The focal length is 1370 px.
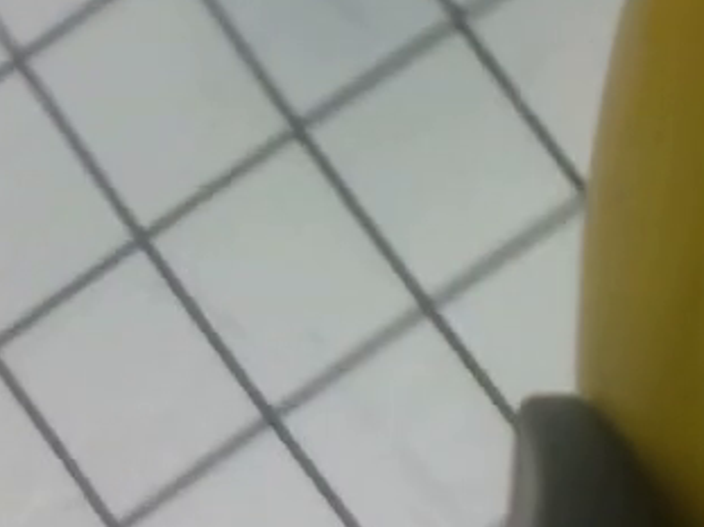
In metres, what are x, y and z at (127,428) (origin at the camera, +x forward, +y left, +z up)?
(0.286, 0.047, -0.035)

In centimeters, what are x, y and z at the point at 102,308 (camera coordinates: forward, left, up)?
(28.6, 5.2, -1.0)

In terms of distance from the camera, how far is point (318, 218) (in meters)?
0.285

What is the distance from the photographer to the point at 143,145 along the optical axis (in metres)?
0.287

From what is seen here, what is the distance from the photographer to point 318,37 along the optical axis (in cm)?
28.6

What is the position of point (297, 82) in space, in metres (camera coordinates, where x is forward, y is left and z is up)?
(0.286, 0.011, 0.038)

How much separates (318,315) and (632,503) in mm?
191

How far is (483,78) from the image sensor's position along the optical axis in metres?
0.285

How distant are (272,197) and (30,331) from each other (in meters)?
0.058

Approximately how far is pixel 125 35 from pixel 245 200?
43 millimetres

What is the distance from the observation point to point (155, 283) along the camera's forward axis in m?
0.286

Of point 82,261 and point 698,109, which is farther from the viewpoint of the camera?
point 82,261

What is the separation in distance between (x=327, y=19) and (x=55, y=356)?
9.1 cm

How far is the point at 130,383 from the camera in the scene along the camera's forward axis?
28.6 centimetres

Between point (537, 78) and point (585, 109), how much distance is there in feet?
0.038

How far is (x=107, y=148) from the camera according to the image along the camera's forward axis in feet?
0.942

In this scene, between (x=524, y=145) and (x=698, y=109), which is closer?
(x=698, y=109)

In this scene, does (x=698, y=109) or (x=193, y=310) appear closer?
(x=698, y=109)

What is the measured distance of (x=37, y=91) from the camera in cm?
28.8

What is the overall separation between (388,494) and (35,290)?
0.085m

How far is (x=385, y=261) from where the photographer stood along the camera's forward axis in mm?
284
